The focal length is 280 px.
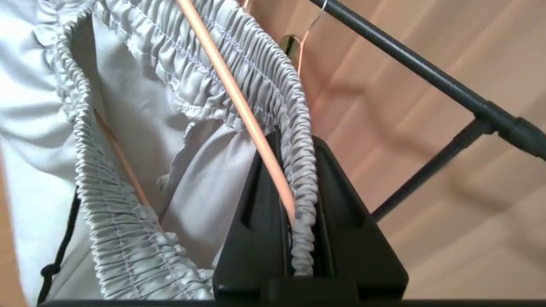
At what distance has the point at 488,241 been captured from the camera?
2.097 ft

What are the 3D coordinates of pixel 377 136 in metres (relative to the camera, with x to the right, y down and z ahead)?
(0.251, -0.039, 0.652)

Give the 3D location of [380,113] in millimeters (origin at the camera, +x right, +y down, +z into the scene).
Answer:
(247, -88, 626)

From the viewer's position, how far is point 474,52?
0.482 meters

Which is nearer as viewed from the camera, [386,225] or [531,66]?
[531,66]

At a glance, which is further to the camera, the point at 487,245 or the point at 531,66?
the point at 487,245

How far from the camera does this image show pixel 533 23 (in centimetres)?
43.1

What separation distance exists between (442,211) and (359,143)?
25.3 centimetres

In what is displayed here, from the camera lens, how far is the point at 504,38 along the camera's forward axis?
0.454 metres

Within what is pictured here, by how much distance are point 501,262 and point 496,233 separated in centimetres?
9.0

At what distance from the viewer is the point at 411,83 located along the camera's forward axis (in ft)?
1.855

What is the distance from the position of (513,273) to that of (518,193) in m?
0.231

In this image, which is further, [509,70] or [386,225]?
[386,225]

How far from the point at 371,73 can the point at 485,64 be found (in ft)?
0.644

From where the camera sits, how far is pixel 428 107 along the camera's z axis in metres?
0.568

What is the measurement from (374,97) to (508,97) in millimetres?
233

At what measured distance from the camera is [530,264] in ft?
2.034

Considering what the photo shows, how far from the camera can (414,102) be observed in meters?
0.578

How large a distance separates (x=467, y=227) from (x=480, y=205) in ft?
0.226

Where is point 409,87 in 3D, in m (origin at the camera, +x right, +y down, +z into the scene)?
(0.287, -0.135, 0.571)

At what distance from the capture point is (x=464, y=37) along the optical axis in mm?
481
